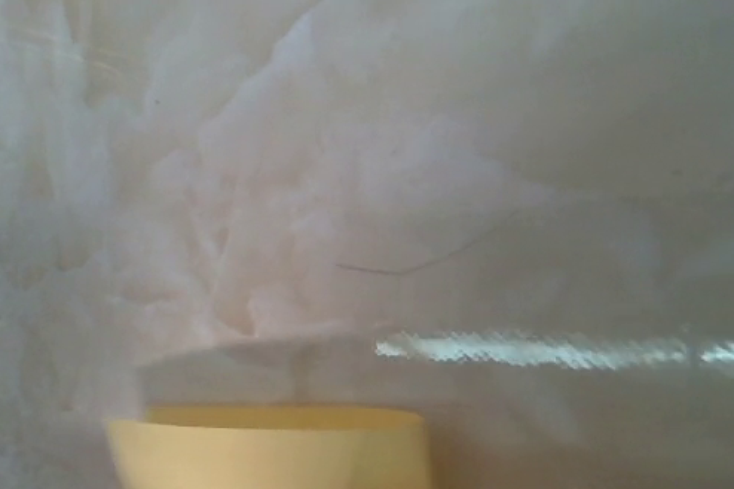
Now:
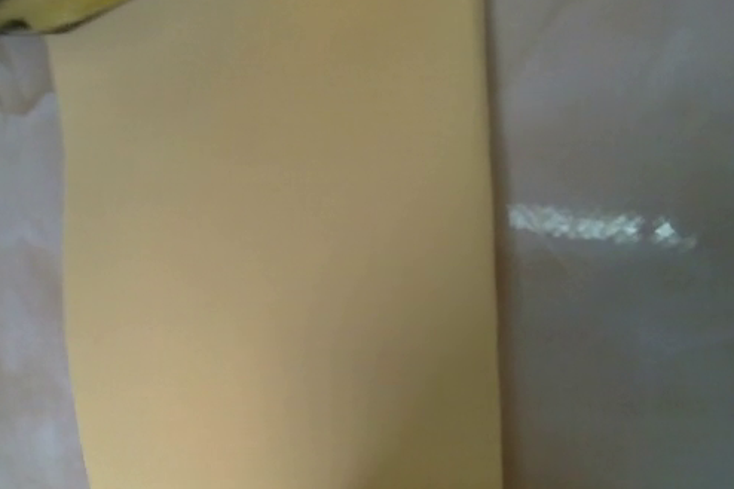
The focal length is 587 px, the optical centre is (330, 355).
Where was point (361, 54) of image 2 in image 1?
out of view
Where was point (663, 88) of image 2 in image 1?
out of view
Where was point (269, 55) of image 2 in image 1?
out of view
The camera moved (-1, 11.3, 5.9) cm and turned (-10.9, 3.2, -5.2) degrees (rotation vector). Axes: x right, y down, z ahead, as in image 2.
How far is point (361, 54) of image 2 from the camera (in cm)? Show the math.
In image 1: out of view, so can't triangulate
Estimated depth ≈ 8.0 cm
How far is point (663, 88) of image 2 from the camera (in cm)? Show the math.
In image 1: out of view, so can't triangulate
Estimated depth ≈ 6.2 cm
